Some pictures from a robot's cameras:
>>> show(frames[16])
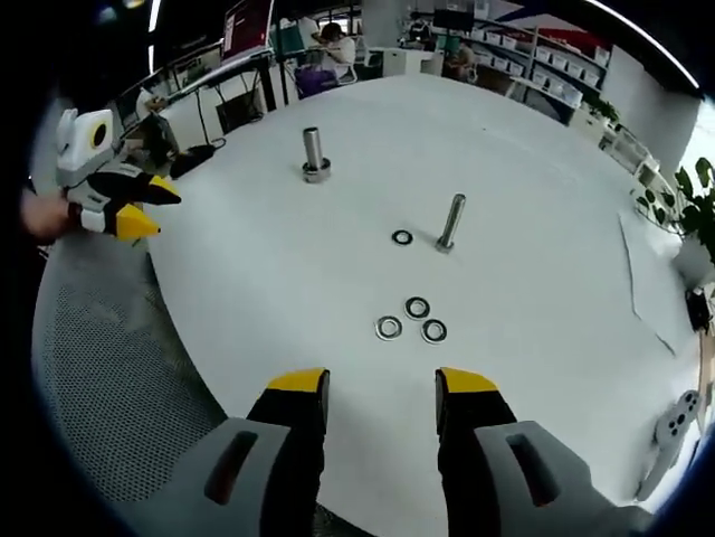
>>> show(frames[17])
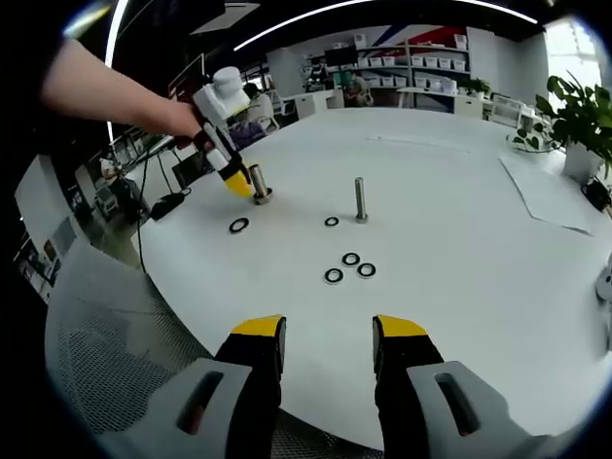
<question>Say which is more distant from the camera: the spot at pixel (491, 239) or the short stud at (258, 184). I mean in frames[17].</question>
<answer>The short stud at (258, 184)</answer>
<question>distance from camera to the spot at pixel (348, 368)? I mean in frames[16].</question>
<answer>0.154 m</answer>
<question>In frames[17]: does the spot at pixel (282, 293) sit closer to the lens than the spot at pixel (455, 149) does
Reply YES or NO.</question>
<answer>YES</answer>
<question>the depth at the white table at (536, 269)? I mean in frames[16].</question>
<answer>0.198 m</answer>
